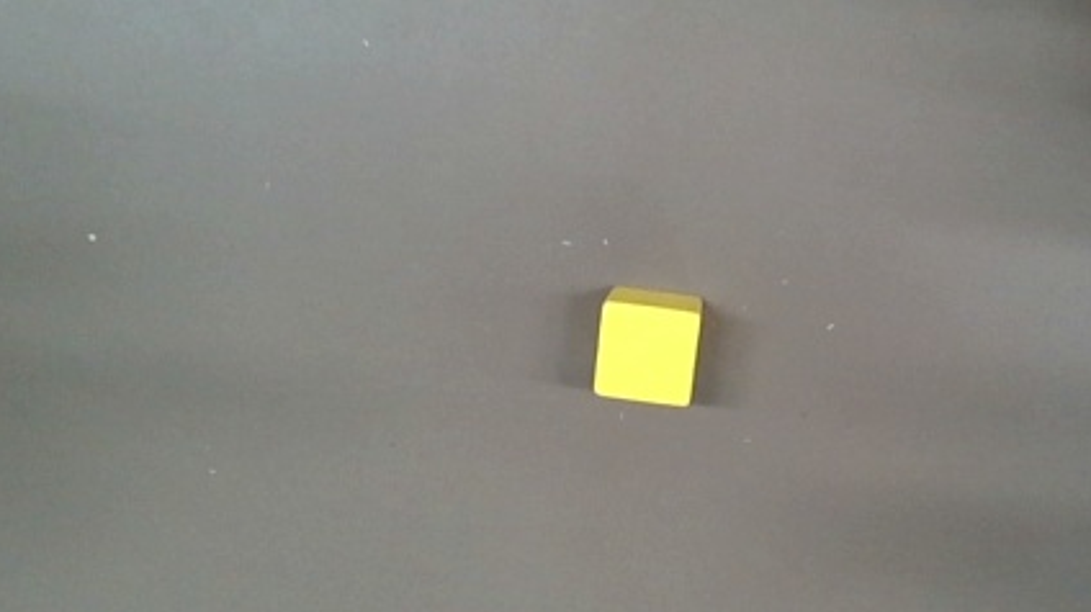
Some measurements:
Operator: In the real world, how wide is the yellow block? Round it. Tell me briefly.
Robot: 0.05 metres, roughly.
